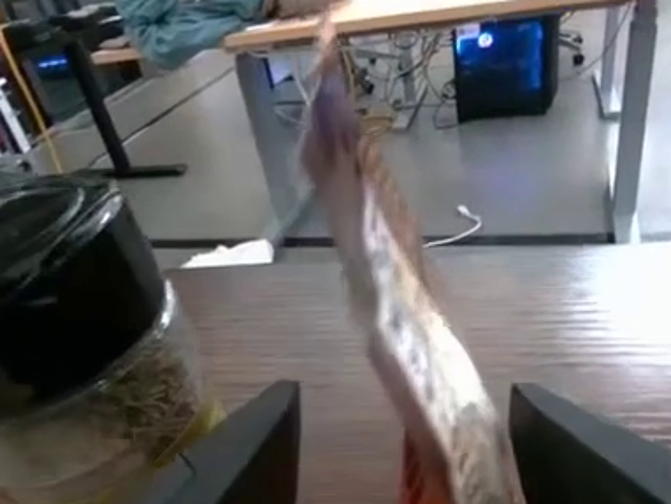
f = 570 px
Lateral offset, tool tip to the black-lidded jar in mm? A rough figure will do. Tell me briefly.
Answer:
For the black-lidded jar: 58 millimeters to the left.
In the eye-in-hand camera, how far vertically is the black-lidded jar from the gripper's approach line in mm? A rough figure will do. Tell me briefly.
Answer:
Estimate: 29 millimeters up.
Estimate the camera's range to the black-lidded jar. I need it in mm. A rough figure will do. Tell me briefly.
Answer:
It's roughly 76 millimeters from the lens.
